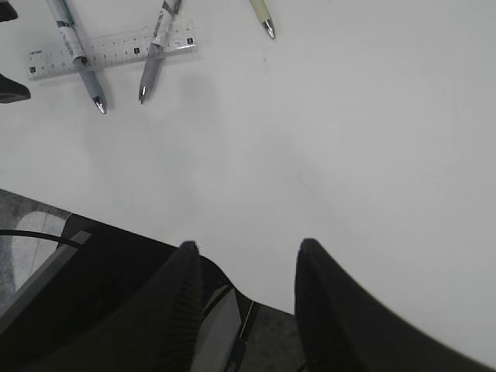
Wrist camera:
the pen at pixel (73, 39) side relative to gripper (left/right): Left.
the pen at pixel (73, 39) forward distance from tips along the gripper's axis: 277 mm.
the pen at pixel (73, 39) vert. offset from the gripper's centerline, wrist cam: Up by 38 mm.
